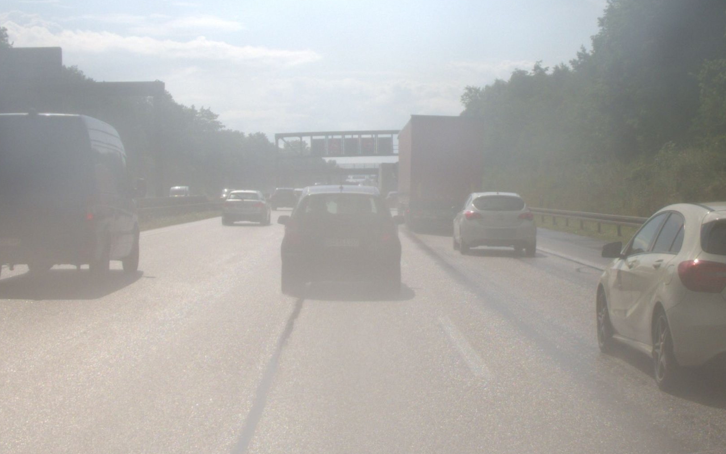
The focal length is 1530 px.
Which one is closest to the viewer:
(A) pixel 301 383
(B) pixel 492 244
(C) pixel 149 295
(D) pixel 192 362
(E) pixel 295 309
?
(A) pixel 301 383

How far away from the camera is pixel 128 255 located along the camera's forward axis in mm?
25468

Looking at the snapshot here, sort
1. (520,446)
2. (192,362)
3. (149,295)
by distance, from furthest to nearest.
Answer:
1. (149,295)
2. (192,362)
3. (520,446)

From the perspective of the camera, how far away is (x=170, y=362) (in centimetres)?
1338

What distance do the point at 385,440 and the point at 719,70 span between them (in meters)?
57.2

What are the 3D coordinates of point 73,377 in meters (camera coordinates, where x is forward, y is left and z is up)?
(12.51, 2.37, -1.22)

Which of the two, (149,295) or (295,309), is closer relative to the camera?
(295,309)

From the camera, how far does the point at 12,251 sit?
2236 cm

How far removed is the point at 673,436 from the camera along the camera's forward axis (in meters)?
9.68

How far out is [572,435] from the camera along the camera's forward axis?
9.78 metres

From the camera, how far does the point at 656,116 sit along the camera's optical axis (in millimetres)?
77596

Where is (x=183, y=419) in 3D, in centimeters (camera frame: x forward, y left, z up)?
(1026, 120, -128)

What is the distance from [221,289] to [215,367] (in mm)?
9977

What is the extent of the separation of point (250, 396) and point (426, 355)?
296 cm

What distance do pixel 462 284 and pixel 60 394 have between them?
46.0 ft

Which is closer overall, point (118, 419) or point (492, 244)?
point (118, 419)

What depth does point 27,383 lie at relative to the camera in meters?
12.0

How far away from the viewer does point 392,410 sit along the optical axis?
34.8 ft

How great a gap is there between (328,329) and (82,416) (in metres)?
6.72

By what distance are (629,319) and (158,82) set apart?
6305cm

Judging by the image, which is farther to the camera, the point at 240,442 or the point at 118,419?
the point at 118,419

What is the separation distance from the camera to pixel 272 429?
9.85 m

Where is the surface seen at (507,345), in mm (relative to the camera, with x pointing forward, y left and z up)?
(15121, -1428, -1157)
